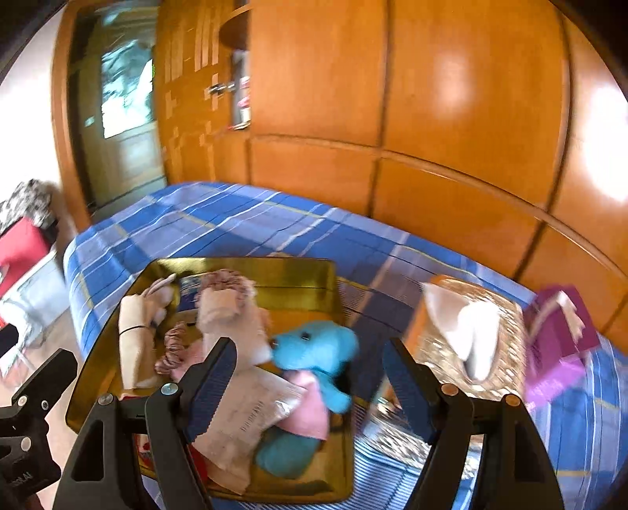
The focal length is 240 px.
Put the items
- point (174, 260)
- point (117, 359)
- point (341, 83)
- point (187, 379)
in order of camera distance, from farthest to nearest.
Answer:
point (341, 83)
point (174, 260)
point (117, 359)
point (187, 379)

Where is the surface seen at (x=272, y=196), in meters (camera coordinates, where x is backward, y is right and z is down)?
(-0.611, -0.095, -0.203)

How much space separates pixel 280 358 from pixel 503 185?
48.3 centimetres

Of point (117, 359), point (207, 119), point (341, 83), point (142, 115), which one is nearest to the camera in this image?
point (117, 359)

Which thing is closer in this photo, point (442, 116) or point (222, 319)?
point (222, 319)

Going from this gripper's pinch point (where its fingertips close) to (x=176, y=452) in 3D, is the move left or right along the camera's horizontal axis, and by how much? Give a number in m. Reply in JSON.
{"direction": "left", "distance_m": 0.036}

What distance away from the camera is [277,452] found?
14.9 cm

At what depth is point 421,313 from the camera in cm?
19.2

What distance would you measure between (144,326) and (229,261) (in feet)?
0.492

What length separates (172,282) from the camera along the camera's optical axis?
0.314 meters

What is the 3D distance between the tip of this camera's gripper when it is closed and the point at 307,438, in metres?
0.096

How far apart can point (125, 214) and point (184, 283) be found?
518mm

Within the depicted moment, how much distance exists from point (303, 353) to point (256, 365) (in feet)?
0.147

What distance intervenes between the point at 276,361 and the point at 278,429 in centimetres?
5.9

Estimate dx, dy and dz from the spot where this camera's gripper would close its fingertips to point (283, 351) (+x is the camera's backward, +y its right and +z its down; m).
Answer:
(-0.064, -0.022, 0.028)

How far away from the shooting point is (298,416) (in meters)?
0.168

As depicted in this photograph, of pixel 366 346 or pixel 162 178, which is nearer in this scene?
pixel 366 346

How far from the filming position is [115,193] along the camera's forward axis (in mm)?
2362

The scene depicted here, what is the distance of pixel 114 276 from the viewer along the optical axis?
352mm

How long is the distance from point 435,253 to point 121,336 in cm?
51.7

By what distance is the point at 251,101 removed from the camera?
1.737 ft

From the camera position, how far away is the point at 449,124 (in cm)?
33.1

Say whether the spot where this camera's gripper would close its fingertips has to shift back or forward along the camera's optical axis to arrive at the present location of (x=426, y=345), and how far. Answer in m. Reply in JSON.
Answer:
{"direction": "forward", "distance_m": 0.026}

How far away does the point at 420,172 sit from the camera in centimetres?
42.0

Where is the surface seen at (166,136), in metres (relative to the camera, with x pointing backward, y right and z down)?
(-1.373, -1.068, -1.032)

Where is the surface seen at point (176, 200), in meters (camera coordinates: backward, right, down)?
(-0.622, -0.394, -0.218)
